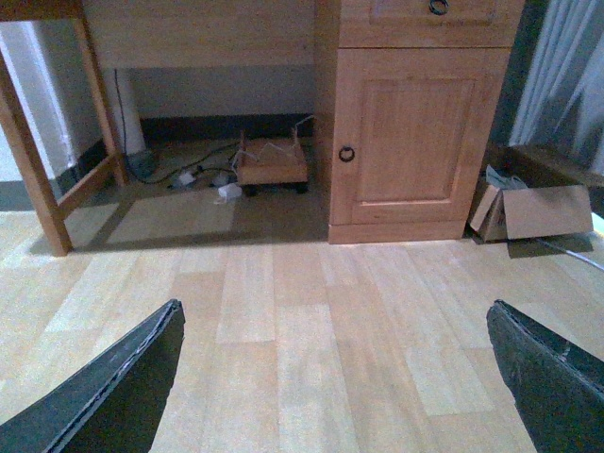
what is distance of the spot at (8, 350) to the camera Approximately 777 millimeters.
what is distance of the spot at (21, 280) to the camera Approximately 971 millimeters.
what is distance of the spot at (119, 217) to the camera Approximately 1246 millimeters.
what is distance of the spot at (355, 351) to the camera Approximately 776 millimeters.
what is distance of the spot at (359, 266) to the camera Approximately 1012 millimeters.
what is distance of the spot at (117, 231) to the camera Approximately 1172 millimeters.
